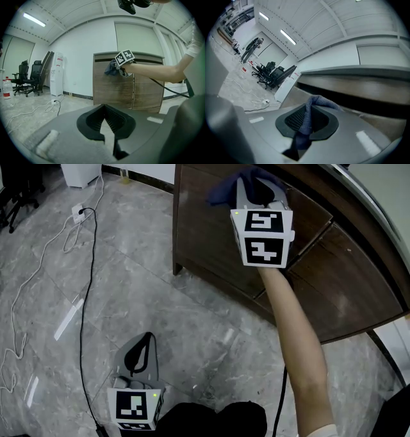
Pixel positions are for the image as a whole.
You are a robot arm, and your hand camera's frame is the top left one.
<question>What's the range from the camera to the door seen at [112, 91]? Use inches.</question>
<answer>16.8</answer>
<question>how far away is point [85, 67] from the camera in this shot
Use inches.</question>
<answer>42.4</answer>
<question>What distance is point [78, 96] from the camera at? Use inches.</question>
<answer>44.5</answer>
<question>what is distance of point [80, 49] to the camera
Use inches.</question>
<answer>43.6</answer>
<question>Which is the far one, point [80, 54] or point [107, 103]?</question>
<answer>point [80, 54]</answer>
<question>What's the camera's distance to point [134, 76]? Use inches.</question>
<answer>15.0</answer>
